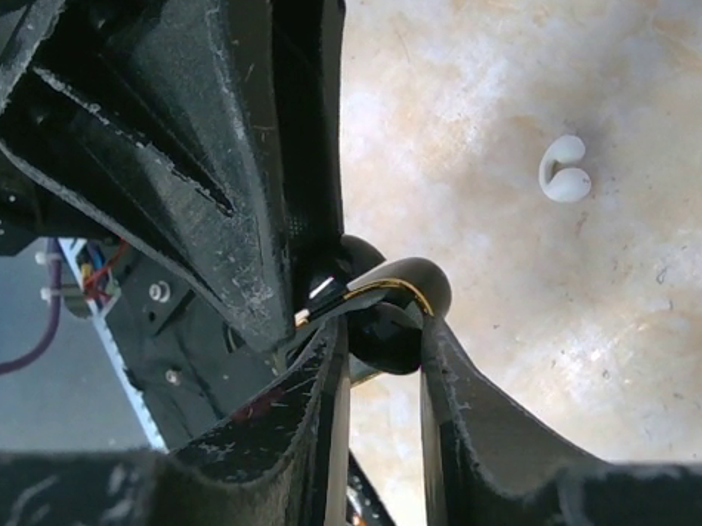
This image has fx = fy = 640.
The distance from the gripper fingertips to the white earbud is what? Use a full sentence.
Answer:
The straight-line distance between the gripper tips and the white earbud is 0.140 m.
